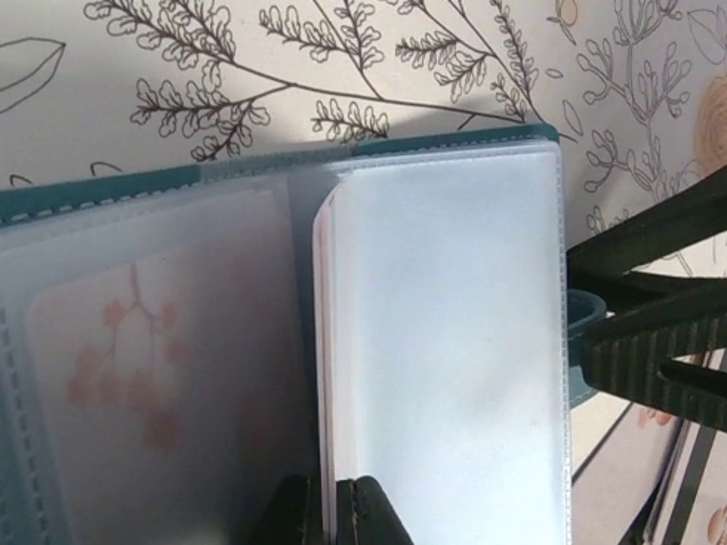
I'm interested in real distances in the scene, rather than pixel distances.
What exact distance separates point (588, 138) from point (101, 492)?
143 mm

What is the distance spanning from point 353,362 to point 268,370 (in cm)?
1.8

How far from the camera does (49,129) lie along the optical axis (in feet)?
0.30

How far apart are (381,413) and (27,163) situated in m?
0.08

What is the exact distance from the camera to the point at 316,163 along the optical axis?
0.12 meters

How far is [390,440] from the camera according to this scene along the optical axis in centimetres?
13.1

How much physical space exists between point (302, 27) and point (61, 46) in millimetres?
43

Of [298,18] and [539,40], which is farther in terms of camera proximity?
[539,40]

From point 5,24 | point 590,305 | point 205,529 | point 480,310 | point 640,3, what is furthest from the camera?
point 640,3

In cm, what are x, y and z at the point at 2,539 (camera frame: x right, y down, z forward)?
(-5.3, 3.9, 8.9)

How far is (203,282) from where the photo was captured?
4.12 inches

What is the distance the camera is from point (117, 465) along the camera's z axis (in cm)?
9.8

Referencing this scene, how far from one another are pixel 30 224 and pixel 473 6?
0.338ft

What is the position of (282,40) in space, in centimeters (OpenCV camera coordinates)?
(-1.5, -4.2, 11.5)

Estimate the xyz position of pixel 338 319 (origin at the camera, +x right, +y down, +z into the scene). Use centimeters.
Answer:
(-0.5, 0.9, 12.0)

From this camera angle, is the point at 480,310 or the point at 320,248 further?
the point at 480,310

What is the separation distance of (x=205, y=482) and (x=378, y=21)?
9.3 centimetres

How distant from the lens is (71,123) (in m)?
0.10

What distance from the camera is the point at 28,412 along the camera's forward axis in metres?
0.09

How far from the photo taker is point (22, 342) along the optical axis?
0.09 metres

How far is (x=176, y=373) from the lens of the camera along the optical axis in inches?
4.06

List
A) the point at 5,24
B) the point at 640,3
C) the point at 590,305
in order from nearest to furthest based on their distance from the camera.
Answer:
the point at 5,24
the point at 590,305
the point at 640,3
